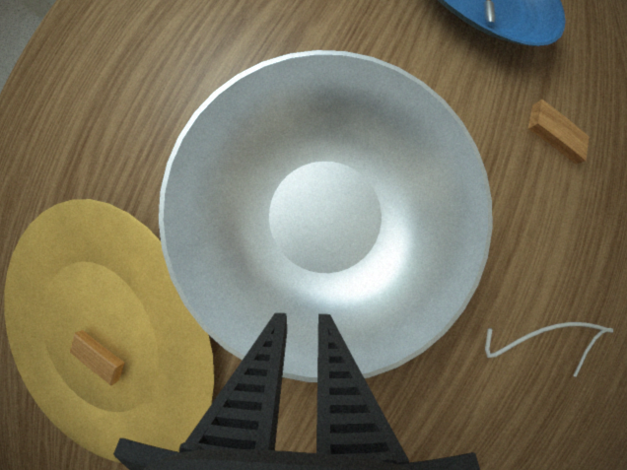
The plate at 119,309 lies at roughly 0.21 m from the camera.
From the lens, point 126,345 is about 0.21 m away.
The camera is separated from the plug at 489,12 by 0.21 m.
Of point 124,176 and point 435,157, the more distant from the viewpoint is point 124,176.
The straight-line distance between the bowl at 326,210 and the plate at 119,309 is 0.18 m.
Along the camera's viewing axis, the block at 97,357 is 0.20 m out.
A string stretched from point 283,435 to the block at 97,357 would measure 0.16 m.
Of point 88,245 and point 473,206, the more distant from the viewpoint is point 88,245.
